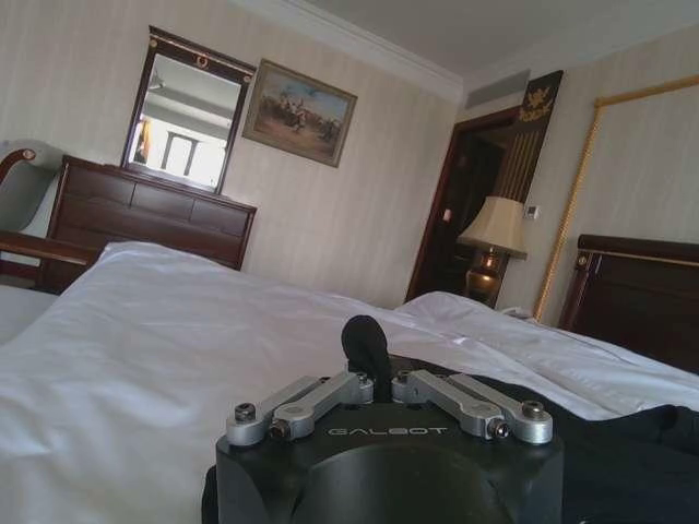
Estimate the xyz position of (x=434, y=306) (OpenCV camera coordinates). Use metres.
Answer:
(0.324, 0.150, 1.705)

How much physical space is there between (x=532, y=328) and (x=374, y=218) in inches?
100.55

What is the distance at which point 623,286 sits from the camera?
2.03 m

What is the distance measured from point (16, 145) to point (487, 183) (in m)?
3.36

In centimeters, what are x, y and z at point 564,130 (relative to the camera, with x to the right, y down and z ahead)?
(131.6, -85.6, 266.0)

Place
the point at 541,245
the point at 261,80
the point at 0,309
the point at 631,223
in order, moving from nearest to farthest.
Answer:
the point at 0,309, the point at 631,223, the point at 541,245, the point at 261,80

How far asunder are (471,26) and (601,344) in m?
2.67

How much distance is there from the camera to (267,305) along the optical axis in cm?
97.8

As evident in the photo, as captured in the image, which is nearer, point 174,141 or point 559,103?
point 559,103

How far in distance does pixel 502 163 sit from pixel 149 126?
2.53 meters

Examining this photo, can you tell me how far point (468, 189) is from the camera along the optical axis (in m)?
3.83

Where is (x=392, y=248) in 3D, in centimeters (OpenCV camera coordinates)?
(36.4, -17.7, 386.3)

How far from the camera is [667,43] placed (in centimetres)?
217.1

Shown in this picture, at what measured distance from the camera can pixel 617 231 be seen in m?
2.17

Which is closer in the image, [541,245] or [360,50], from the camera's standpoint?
[541,245]

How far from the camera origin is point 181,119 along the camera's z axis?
3080 mm

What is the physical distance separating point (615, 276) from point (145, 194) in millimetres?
2690

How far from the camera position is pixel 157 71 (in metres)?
2.98

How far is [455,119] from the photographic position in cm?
387.2

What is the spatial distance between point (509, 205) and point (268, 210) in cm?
182.7

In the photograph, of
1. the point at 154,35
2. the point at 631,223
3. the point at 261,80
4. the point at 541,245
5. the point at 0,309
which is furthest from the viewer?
the point at 261,80

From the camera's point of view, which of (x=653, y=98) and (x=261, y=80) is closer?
(x=653, y=98)

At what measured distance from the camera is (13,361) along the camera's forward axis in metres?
0.41
